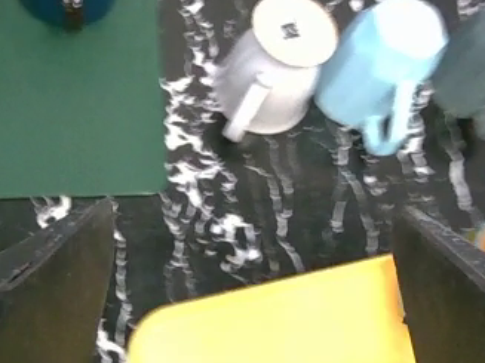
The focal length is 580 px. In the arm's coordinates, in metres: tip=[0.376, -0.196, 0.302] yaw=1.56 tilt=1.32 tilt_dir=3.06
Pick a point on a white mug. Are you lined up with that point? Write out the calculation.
White mug: at (266, 82)
Going straight down, the gripper lands at: (139, 346)
Gap right in the image ~ 0.069 m
Gap up in the image ~ 0.188 m
Image right, in the arm's axes = (cos(yaw), sin(yaw)) = (cos(1.56), sin(1.56)) = (0.011, 1.000)
Image up, in the arm's axes = (-sin(yaw), cos(yaw)) = (-1.000, 0.011)
Move = gap right * image right + gap up * image up = 0.069 * (0.011, 1.000) + 0.188 * (-1.000, 0.011) = (-0.187, 0.071) m
New position = tip + move = (0.376, -0.196) + (-0.187, 0.071) = (0.189, -0.125) m
Length of the move = sqrt((-0.187)**2 + 0.071**2) = 0.200 m
Lined up (within 0.02 m)? 0.200 >= 0.02, so no
